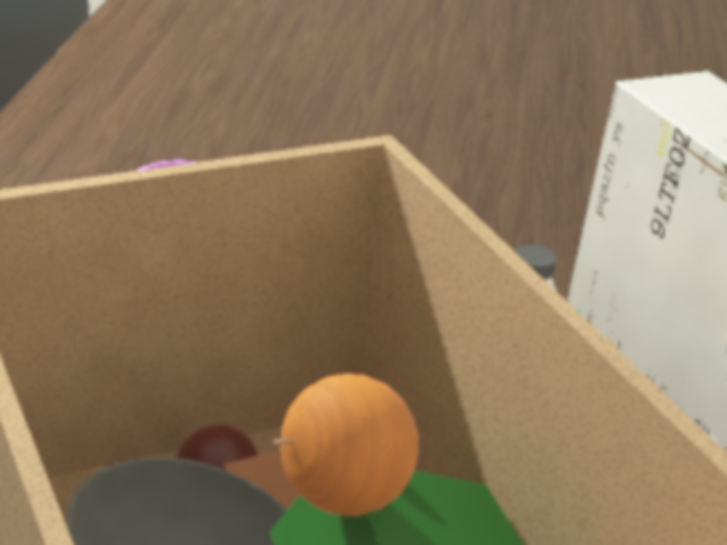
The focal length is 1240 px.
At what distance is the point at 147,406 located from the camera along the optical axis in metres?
0.832

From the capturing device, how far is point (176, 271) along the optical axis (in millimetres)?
787

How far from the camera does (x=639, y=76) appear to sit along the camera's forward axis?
60.43 inches

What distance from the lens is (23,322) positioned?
29.73 inches

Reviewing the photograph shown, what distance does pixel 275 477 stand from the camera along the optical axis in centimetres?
77.5

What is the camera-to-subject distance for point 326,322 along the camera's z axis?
2.834 feet

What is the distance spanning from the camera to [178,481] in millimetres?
742
